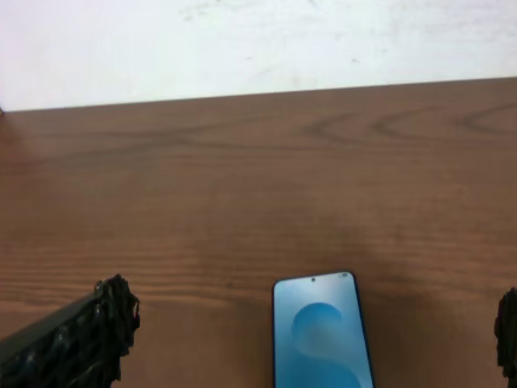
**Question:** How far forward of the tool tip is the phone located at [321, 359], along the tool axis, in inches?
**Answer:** 5in from the fingertips.

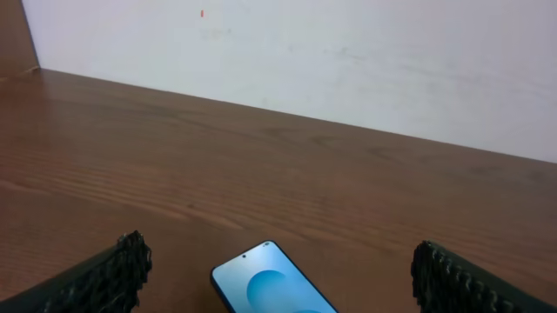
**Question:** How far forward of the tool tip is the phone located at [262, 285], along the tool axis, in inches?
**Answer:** 4in from the fingertips.

